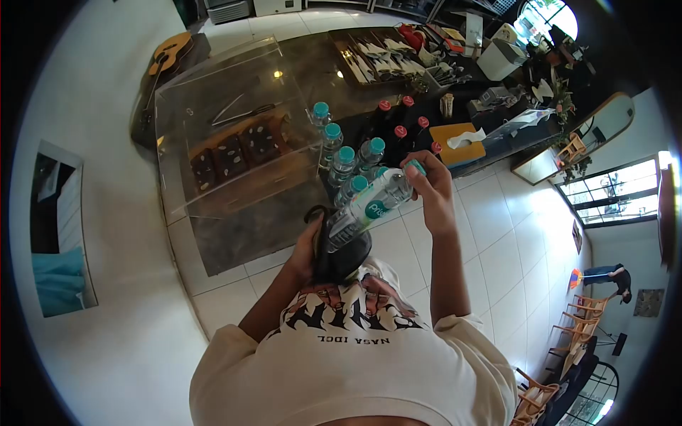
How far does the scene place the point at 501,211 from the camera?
5.672ft

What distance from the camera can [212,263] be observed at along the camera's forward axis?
0.547 m

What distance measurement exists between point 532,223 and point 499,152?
6.014 ft

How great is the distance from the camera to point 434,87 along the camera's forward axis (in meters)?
0.600

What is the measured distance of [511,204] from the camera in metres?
1.760

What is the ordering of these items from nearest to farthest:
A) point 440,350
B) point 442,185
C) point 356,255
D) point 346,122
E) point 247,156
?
point 440,350 → point 442,185 → point 356,255 → point 247,156 → point 346,122

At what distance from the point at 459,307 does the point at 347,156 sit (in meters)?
0.370

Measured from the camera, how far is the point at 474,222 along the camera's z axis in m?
1.645

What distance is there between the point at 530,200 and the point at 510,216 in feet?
1.640

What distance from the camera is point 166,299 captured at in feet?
3.299

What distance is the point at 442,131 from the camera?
0.594 metres

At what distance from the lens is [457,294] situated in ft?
1.125

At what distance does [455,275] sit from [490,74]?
904 millimetres

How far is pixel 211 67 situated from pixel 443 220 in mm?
906

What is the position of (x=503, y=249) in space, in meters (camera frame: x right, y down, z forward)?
(1.564, 0.318, 1.675)

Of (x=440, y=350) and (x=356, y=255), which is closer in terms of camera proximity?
(x=440, y=350)

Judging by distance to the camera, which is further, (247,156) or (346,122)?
(346,122)

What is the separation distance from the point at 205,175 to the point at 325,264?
1.048 ft

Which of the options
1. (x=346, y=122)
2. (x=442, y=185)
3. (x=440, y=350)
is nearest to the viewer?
(x=440, y=350)

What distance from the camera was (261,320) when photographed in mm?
370

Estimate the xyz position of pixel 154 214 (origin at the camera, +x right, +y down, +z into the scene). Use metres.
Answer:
(-1.491, -0.013, 1.233)

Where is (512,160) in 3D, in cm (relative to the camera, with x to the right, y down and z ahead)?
(178.5, -59.4, 172.3)
